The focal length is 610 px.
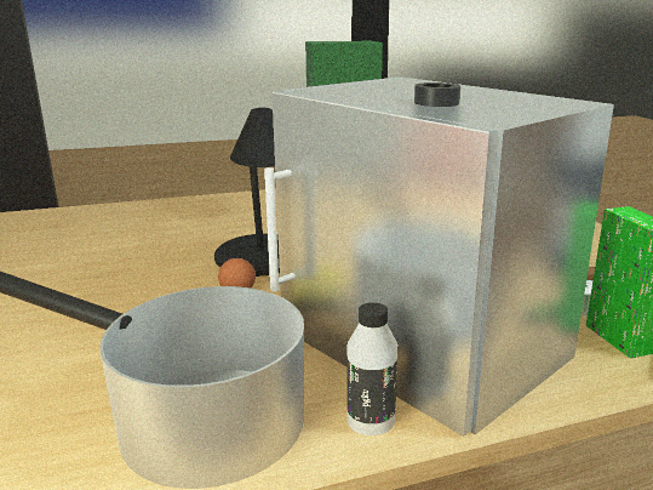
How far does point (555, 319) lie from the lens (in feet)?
2.31

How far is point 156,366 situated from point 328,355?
0.21 metres

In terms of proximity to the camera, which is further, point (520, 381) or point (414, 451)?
point (520, 381)

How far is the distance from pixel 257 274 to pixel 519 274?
0.51 metres

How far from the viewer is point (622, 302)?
2.534ft

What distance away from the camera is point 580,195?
0.66m

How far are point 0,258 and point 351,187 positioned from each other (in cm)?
74.3

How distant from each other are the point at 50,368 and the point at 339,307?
1.206 feet

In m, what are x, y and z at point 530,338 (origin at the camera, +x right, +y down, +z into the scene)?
(0.229, 0.105, 0.673)

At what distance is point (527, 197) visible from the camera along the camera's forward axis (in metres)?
0.58

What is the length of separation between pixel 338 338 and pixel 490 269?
254 millimetres

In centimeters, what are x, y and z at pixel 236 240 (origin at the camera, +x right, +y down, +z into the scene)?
(-16.1, -0.8, 112.6)

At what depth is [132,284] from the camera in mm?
1005

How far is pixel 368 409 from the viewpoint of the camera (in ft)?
2.09

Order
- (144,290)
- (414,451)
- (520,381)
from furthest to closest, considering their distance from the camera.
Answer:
(144,290) → (520,381) → (414,451)

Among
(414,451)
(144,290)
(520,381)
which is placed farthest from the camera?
(144,290)

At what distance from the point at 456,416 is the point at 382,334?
12.3 centimetres

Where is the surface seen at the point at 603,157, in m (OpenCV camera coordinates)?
(0.317, -0.100, 0.674)

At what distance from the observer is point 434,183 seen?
58.0 centimetres

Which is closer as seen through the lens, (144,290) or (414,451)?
(414,451)

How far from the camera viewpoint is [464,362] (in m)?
0.61

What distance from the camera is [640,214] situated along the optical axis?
0.76 m
